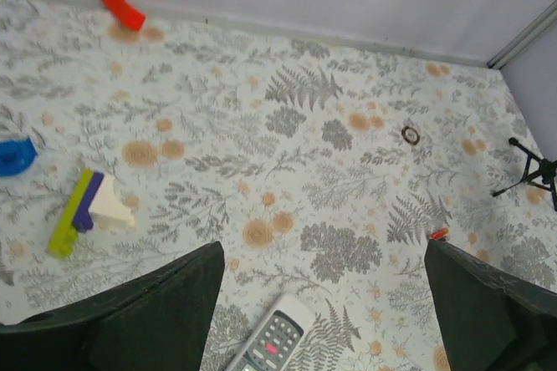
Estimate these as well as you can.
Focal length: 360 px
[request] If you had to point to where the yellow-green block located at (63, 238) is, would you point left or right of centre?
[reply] left
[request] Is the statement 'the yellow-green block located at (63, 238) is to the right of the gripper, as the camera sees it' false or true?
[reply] false
